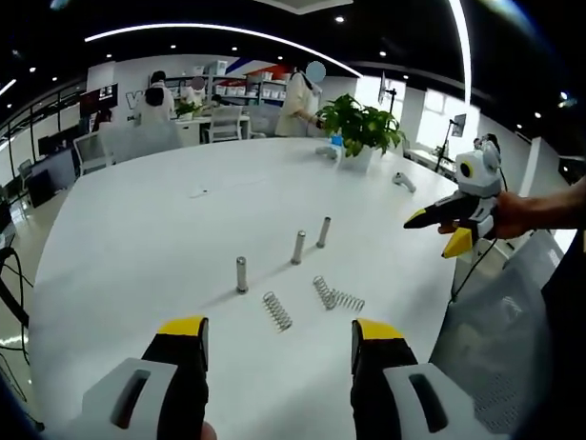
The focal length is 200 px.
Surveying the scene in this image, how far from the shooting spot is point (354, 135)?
0.758m

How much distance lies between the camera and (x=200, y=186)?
523 millimetres

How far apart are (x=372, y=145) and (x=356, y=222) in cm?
49.4

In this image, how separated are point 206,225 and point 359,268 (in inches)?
11.82

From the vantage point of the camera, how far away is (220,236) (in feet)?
1.151

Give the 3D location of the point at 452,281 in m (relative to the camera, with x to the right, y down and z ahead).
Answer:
(0.346, 0.127, 0.319)

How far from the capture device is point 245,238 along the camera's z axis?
35.7 centimetres

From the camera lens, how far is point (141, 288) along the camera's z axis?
0.220 m

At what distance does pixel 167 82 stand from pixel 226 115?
307.1 centimetres

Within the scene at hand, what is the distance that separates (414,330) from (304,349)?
171 mm

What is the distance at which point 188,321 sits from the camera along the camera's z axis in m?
0.085

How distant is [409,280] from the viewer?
314 mm

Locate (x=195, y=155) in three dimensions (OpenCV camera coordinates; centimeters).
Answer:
(-42.7, -29.0, 79.0)

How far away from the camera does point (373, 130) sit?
2.332ft

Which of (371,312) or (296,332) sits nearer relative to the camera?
(296,332)

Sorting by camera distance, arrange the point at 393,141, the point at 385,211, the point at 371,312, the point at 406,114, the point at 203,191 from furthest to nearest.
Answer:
the point at 406,114, the point at 393,141, the point at 385,211, the point at 203,191, the point at 371,312

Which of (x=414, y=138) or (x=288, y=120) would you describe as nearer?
(x=288, y=120)
